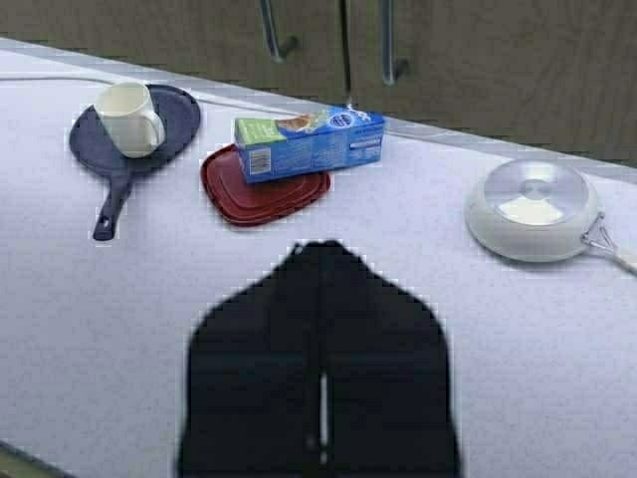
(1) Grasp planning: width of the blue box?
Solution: 7.1cm wide.
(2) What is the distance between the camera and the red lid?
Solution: Close to 78.9cm.
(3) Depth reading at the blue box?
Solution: 78.0cm, roughly.
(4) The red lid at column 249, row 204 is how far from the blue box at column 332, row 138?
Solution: 13.0cm or so.
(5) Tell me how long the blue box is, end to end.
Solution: Roughly 17.6cm.
